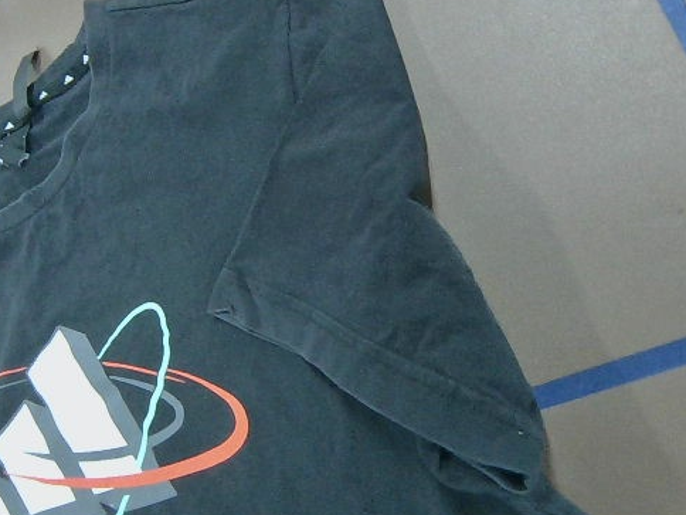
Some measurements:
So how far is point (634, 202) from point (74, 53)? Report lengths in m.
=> Around 0.350 m.
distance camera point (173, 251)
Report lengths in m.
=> Around 0.369 m.
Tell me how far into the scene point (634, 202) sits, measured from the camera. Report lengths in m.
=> Around 0.278 m.
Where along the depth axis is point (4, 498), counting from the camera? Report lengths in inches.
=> Around 15.5 in.
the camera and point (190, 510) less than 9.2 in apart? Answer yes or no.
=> No.
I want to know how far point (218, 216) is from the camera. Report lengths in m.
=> Around 0.360 m.
